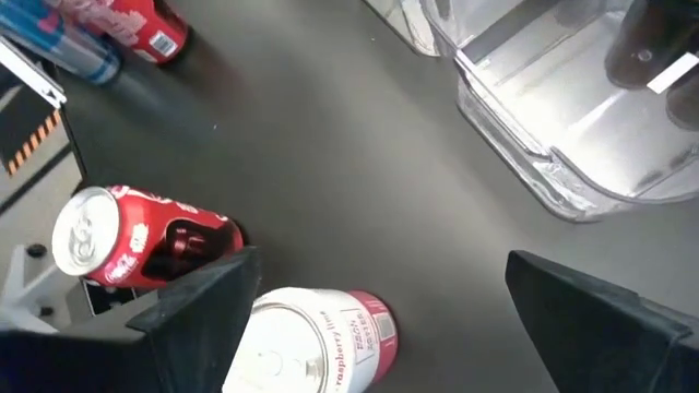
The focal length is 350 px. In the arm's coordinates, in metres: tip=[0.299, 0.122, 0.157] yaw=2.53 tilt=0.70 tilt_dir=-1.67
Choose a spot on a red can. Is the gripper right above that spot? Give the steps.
Red can: at (134, 238)
Going straight down, the gripper lands at: (450, 274)
Offset right in the picture ≈ -0.172 m
Offset up in the picture ≈ 0.020 m
Picture right, in the arm's axes = (cos(yaw), sin(yaw)) = (cos(2.53), sin(2.53)) = (-0.819, 0.574)
Picture up, in the arm's axes = (-sin(yaw), cos(yaw)) = (-0.574, -0.819)
Move = offset right · picture right + offset up · picture up = -0.172 · (-0.819, 0.574) + 0.020 · (-0.574, -0.819) = (0.129, -0.115) m
Goal = tip + move = (0.299, 0.122) + (0.129, -0.115) = (0.428, 0.007) m
Length of the move = √(0.129² + (-0.115)²) = 0.173 m
Lined up (within 0.02 m)? 0.173 ≥ 0.02, so no
